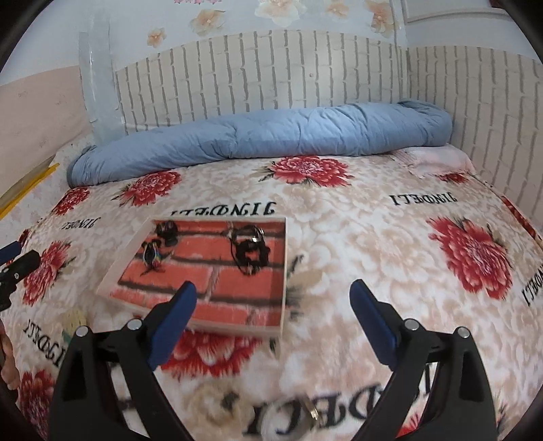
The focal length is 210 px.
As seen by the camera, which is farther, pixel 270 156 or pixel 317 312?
pixel 270 156

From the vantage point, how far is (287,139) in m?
0.740

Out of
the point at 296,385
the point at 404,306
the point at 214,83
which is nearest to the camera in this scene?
the point at 296,385

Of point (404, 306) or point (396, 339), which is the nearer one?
point (396, 339)

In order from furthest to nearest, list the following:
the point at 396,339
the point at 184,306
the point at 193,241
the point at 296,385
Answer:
the point at 193,241
the point at 296,385
the point at 184,306
the point at 396,339

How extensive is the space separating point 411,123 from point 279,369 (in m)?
0.924

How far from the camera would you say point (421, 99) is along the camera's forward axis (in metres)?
0.837

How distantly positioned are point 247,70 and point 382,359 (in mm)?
1236

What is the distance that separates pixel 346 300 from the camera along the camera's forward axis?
0.287m

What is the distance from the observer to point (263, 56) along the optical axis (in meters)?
0.865

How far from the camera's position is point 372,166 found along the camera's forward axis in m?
0.684

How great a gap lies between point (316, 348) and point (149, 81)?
142.5cm

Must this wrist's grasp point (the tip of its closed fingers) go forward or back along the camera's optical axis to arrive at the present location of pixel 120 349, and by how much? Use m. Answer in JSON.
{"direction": "back", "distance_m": 0.079}

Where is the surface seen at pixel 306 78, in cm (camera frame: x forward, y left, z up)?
(94.8, -19.0, 79.7)

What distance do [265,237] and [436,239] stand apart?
385 millimetres

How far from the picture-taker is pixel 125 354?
0.049 metres

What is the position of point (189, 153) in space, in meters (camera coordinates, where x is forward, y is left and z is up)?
(0.752, 0.326, 0.273)

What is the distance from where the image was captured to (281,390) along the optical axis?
0.629 feet

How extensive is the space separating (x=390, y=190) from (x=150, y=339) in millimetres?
631

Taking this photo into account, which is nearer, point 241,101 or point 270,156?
point 270,156

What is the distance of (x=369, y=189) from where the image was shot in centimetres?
54.6

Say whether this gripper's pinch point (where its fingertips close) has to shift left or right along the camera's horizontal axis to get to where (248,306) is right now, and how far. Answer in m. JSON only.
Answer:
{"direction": "left", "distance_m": 0.036}

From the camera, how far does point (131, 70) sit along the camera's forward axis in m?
0.794

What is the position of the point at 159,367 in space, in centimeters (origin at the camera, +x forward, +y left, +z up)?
(20.8, 15.7, -20.2)

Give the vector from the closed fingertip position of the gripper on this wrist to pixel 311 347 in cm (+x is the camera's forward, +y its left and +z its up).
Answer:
(10.9, -5.1, -13.0)

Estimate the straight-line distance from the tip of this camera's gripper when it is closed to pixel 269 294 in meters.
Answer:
0.197

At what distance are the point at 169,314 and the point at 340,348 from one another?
9.34 inches
